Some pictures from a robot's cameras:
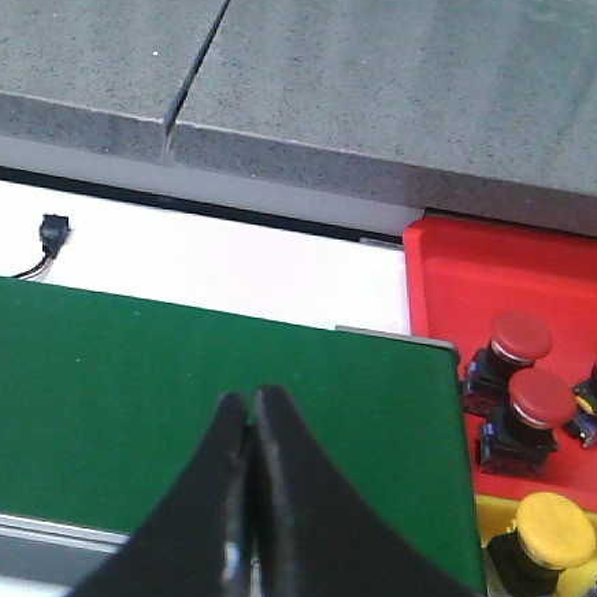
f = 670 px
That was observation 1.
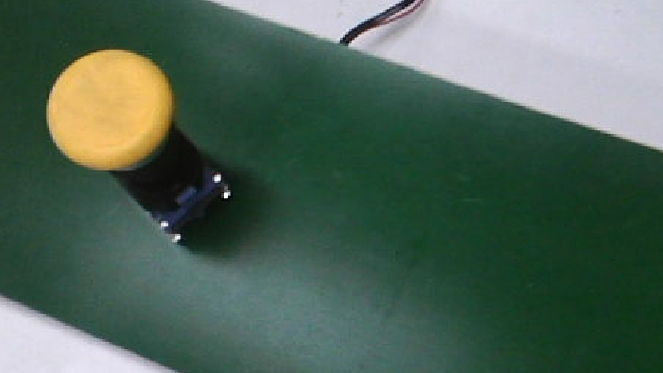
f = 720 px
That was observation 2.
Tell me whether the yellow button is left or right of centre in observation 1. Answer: right
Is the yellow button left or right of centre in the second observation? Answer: left
